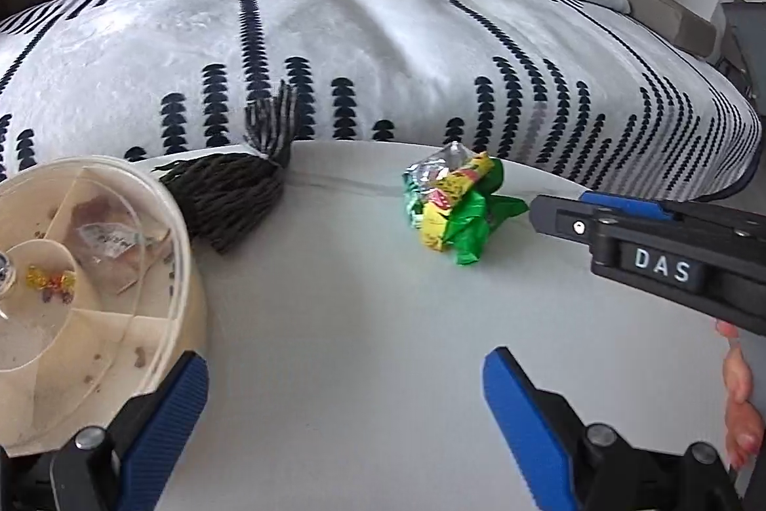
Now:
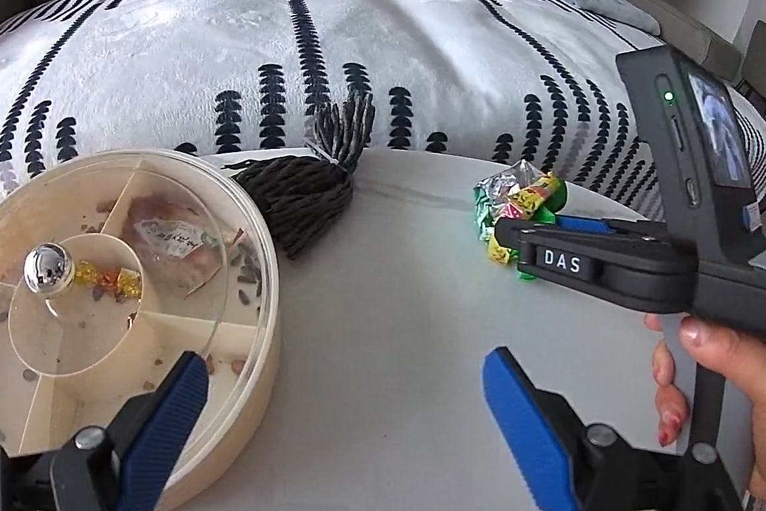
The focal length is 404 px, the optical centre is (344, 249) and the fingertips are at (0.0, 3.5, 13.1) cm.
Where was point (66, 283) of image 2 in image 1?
[8, 286]
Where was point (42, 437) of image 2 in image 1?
[0, 430]
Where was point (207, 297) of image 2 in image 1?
[140, 293]
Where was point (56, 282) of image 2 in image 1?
out of view
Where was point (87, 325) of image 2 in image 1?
[36, 325]
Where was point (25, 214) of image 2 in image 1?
out of view
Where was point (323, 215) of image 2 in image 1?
[252, 210]
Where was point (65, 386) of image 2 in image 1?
[13, 380]
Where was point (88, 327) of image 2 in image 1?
[36, 326]
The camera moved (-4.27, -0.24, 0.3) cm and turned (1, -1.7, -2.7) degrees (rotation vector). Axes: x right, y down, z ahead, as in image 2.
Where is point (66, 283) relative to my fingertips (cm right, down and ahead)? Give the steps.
Same point in image 1: (8, 286)
Lens distortion: too large to triangulate
Depth ≈ 17.1 cm
Right of the camera ≈ -14.3 cm
Down from the camera ≈ 1.7 cm
From the fingertips = (right, down, depth) − fingertips = (-14.3, 1.7, 17.1) − (0.0, 3.5, 13.1) = (-14.3, -1.8, 4.0) cm
Is that point where the fingertips would close? no
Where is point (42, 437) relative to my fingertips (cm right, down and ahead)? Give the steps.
Same point in image 1: (0, 430)
Lens distortion: too large to triangulate
Depth ≈ 14.9 cm
Right of the camera ≈ -15.7 cm
Down from the camera ≈ 9.8 cm
From the fingertips = (right, down, depth) − fingertips = (-15.7, 9.8, 14.9) − (0.0, 3.5, 13.1) = (-15.7, 6.3, 1.8) cm
Is that point where the fingertips would close? no
